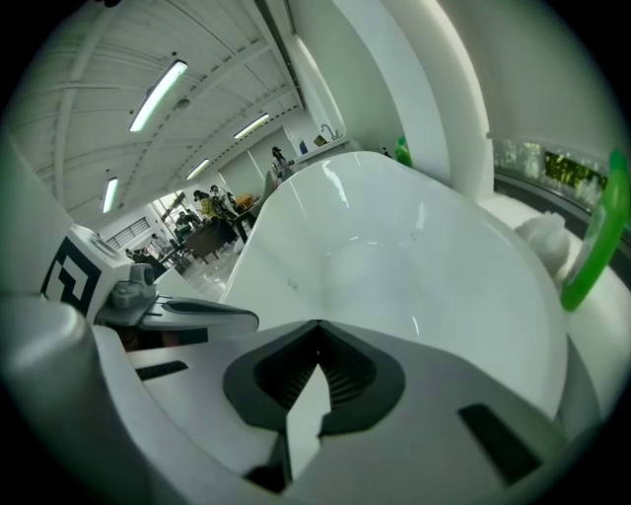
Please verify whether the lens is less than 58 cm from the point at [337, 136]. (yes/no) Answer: no
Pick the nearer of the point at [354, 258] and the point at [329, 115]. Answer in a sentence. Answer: The point at [354, 258] and the point at [329, 115] differ in depth, and the closer of them is the point at [354, 258].
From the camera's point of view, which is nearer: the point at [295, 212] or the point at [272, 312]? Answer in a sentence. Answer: In this photo, of the point at [295, 212] and the point at [272, 312], the one closer to the camera is the point at [272, 312].
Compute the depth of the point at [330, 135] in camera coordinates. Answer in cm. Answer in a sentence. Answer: The distance between the lens and the point at [330, 135] is 133 cm.
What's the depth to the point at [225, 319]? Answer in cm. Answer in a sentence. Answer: By my estimate, the point at [225, 319] is 11 cm from the camera.
